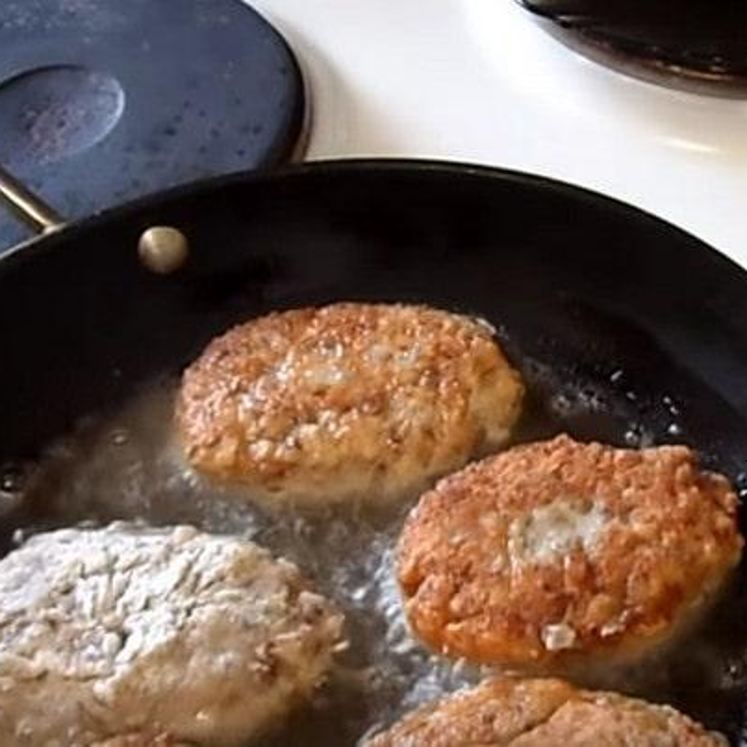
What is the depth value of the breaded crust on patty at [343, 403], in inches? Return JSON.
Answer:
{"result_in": 28.9}
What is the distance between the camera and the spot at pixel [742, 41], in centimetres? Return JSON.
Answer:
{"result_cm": 75.4}
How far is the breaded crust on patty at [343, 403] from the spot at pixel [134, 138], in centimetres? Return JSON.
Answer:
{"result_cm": 11.8}
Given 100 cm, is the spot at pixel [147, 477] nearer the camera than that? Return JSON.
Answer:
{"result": true}
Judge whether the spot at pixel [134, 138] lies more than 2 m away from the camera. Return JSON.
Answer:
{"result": false}
